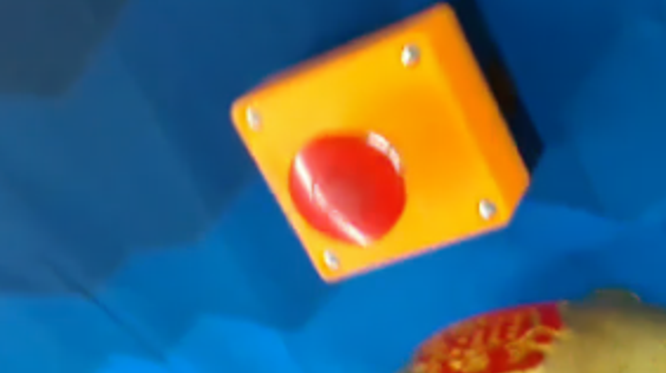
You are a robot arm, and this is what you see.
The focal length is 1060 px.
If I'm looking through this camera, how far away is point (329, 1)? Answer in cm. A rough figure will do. Roughly 42 centimeters.
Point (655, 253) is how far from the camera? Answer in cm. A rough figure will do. Roughly 41 centimeters.
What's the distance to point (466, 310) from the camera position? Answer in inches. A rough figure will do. Roughly 18 inches.
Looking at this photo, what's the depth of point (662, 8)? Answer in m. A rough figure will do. Roughly 0.37 meters.
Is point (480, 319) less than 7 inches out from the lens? No.
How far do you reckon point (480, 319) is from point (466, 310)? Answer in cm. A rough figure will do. Roughly 6 centimeters.
